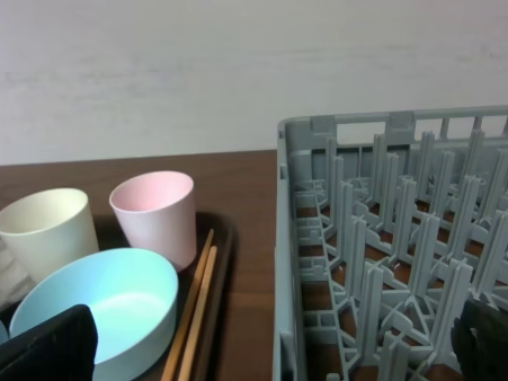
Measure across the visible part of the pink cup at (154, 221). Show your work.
Real size ≈ 6.6 cm
Edge pixels: (121, 224), (194, 219)
Size in pixels = √((194 − 121)² + (224 − 219)²) = 73 px
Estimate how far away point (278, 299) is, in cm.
19.3
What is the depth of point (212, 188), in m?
0.518
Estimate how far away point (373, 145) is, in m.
0.443
